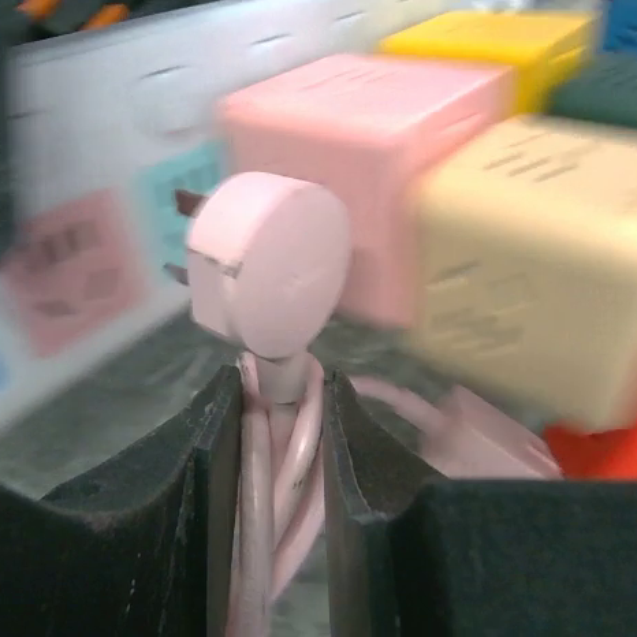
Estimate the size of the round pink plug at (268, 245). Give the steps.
True size ≈ 3.3 cm
Endpoints: (246, 346), (284, 177)
Apparent size = √((284 - 246)² + (346 - 177)²) = 173 px
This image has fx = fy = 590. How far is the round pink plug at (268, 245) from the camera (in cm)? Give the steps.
Distance from the camera = focal length × true size / apparent size = 590 × 3.3 / 173 = 11.3 cm
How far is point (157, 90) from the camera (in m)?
0.15
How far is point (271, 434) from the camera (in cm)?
14.4
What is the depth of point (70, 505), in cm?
6.6
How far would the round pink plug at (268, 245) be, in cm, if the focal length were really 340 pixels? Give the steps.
Distance from the camera = focal length × true size / apparent size = 340 × 3.3 / 173 = 6.5 cm
